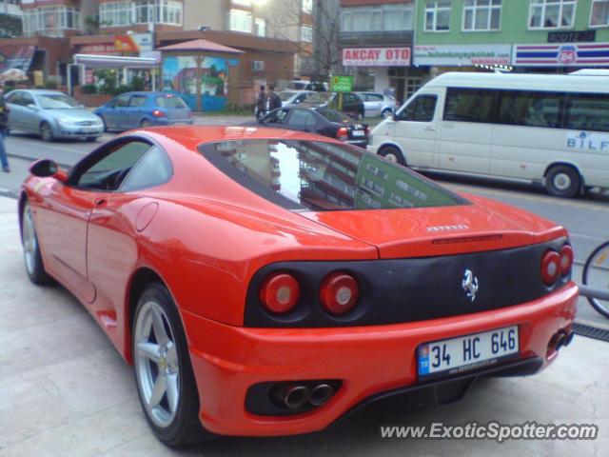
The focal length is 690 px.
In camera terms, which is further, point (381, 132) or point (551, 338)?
point (381, 132)

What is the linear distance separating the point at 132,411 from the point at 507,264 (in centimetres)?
193

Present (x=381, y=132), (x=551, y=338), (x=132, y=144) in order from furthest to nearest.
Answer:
(x=381, y=132) → (x=132, y=144) → (x=551, y=338)

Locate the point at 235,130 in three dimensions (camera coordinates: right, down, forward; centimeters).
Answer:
(-41, -58, 412)

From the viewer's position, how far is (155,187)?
3.51 meters

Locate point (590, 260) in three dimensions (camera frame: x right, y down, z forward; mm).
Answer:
(2172, 242, 5230)

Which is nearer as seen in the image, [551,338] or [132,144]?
[551,338]

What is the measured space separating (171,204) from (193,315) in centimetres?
68

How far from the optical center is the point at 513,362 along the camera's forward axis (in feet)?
9.74

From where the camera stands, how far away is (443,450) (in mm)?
3084

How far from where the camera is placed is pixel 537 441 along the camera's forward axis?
3.19 metres

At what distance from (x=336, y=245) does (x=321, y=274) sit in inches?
5.4

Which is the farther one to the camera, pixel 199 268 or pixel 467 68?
pixel 467 68

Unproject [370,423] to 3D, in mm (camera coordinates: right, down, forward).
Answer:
(317, 933, 3301)

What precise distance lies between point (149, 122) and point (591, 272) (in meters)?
18.0

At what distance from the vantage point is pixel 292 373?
2535mm

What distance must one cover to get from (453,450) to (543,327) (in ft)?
2.25

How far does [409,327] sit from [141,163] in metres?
1.90

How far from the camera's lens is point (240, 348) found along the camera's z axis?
254 cm

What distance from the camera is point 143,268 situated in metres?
3.21

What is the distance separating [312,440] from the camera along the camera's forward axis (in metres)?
3.15

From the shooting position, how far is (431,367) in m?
2.73

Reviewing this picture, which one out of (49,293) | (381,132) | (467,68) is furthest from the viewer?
(467,68)
